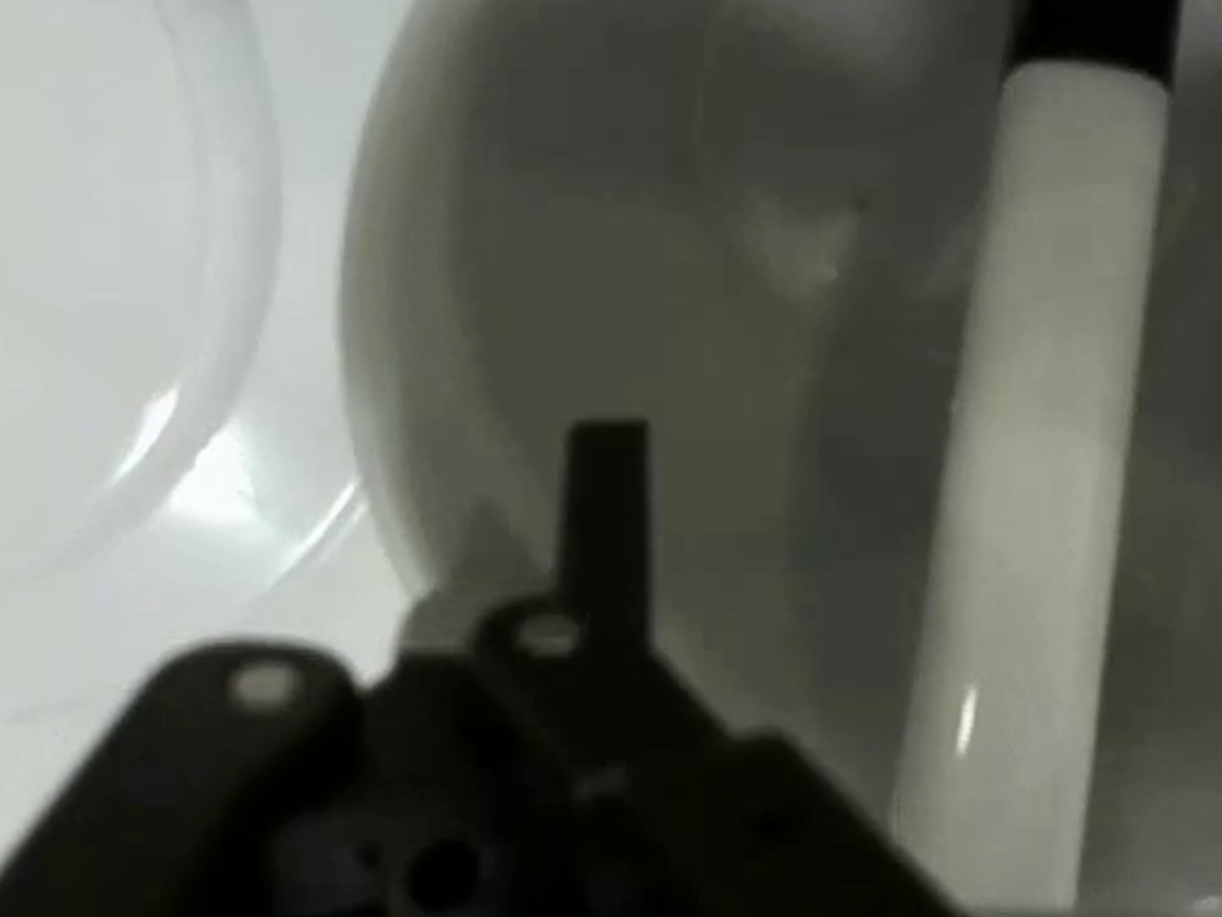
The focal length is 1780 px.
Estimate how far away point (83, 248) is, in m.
0.242
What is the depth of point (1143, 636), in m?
0.199
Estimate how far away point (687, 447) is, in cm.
21.9
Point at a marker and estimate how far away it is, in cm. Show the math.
Position in the image: (1058, 272)
Opposite edges: (965, 332), (1141, 353)
Size in pixels = √((1141 − 965)² + (353 − 332)²) = 177 px
Real size ≈ 1.7 cm
Depth = focal length × real size ÷ size in pixels = 1780 × 1.7 ÷ 177 = 17.1 cm
